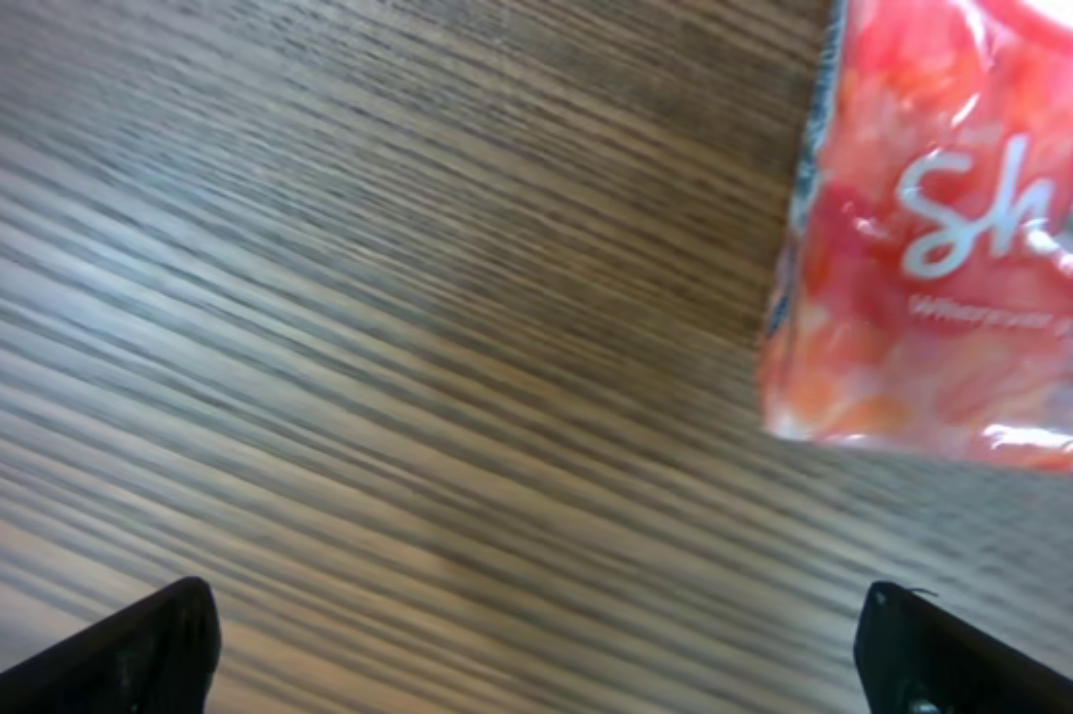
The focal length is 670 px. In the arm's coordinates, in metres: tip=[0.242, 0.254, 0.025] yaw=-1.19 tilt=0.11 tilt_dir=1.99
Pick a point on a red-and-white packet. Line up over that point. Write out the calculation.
Red-and-white packet: pixel (983, 321)
Spot straight below the gripper: (559, 470)
Offset right in the image ≈ 0.050 m
Offset up in the image ≈ 0.046 m
Image right, in the arm's axes = (cos(yaw), sin(yaw)) = (cos(-1.19), sin(-1.19)) = (0.372, -0.928)
Image up, in the arm's axes = (-sin(yaw), cos(yaw)) = (0.928, 0.372)
Move = offset right · image right + offset up · image up = 0.050 · (0.372, -0.928) + 0.046 · (0.928, 0.372) = (0.061, -0.029) m
Target = tip + move = (0.242, 0.254) + (0.061, -0.029) = (0.303, 0.225) m
Length of the move = √(0.061² + (-0.029)²) = 0.068 m
Lined up before moving (within 0.02 m)? 0.068 ≥ 0.02, so no
